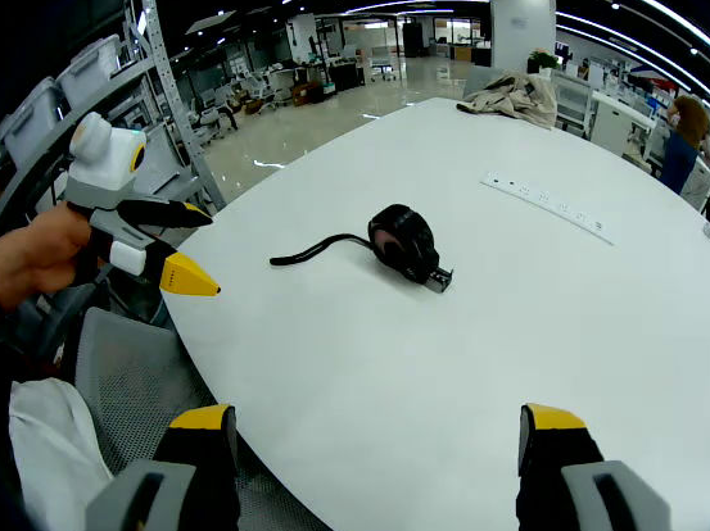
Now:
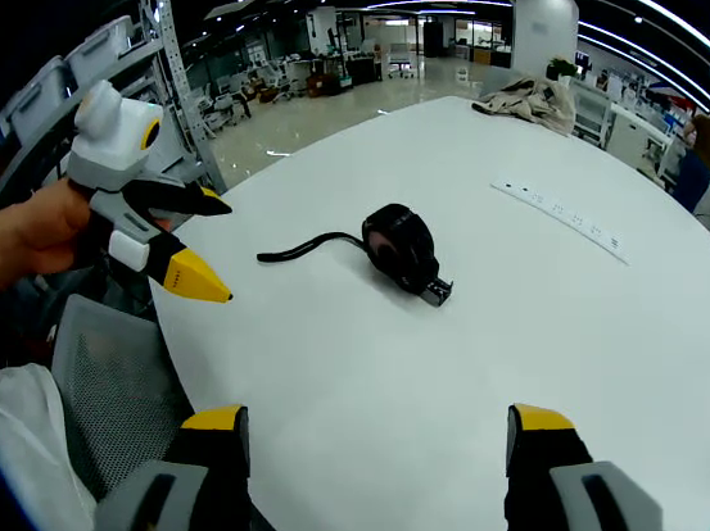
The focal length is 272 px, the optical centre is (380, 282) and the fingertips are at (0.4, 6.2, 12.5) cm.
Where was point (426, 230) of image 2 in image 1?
[426, 226]
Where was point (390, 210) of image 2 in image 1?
[393, 210]
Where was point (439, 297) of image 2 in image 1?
[442, 284]
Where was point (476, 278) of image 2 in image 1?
[474, 268]
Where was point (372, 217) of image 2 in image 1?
[377, 217]
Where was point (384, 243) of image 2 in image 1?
[389, 239]
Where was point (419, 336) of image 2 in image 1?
[423, 326]
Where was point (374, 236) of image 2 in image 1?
[379, 234]
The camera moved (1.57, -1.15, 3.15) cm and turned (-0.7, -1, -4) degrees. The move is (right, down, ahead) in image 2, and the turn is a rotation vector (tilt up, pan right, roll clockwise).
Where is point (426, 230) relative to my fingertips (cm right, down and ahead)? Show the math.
Match in image 1: (426, 226)
Lens distortion: small
With the camera's turn undone = (426, 226) rotated by (0.7, 1, 4) degrees = (435, 226)
Shift in x = 435 - 426 = 9 px, too small to triangulate
Depth by eye: about 27.6 cm
Right of the camera: about 4.9 cm
Down from the camera: about -5.4 cm
Offset = (right, down, depth) - fingertips = (4.9, -5.4, 27.6) - (0.4, 6.2, 12.5) = (4.5, -11.6, 15.1) cm
Between the fingers? no
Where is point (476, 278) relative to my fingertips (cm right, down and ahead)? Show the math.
Match in image 1: (474, 268)
Lens distortion: small
With the camera's turn undone = (474, 268) rotated by (0.7, 1, 4) degrees = (480, 271)
Shift in y = 271 - 278 = -7 px, too small to triangulate
Depth by eye: about 32.2 cm
Right of the camera: about 12.0 cm
Down from the camera: about -0.4 cm
Offset = (right, down, depth) - fingertips = (12.0, -0.4, 32.2) - (0.4, 6.2, 12.5) = (11.6, -6.6, 19.7) cm
Between the fingers? no
